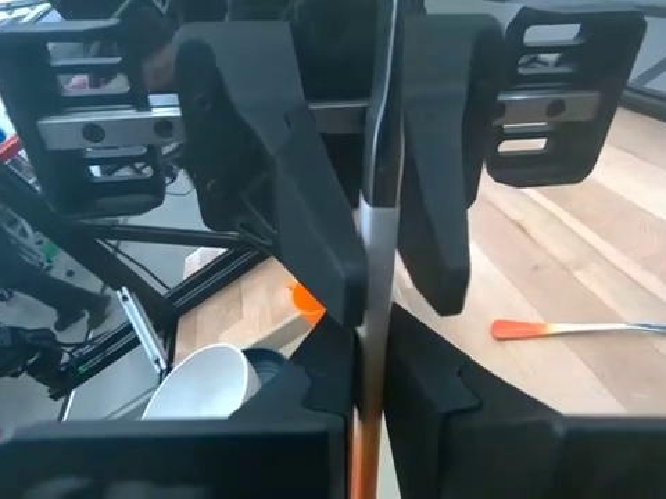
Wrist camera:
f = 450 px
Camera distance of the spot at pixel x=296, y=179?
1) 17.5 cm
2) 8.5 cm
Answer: 2
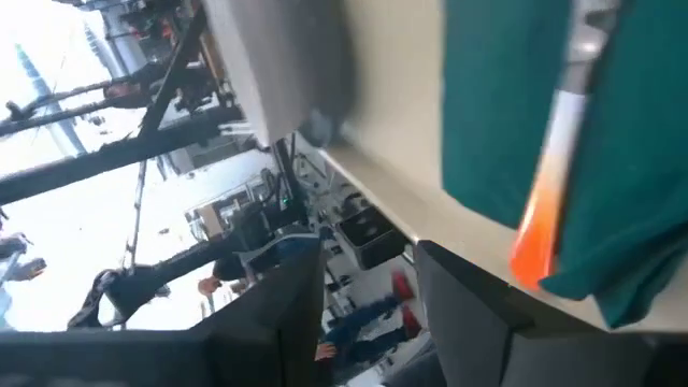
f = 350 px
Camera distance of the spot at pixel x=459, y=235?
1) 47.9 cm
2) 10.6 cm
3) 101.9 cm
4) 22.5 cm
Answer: 4
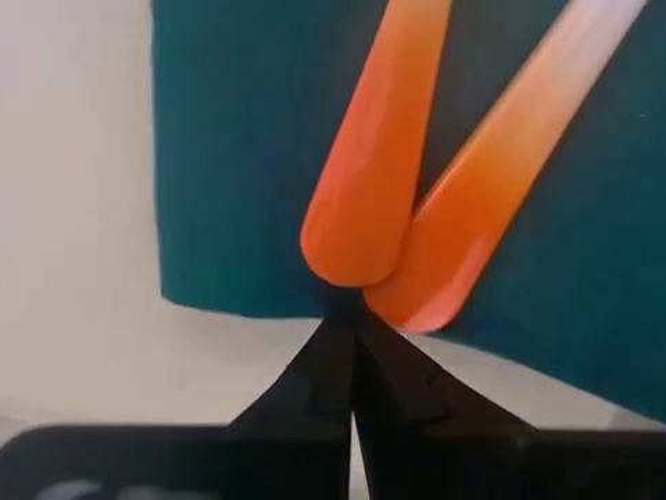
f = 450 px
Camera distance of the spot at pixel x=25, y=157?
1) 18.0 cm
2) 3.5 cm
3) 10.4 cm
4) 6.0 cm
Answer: 3
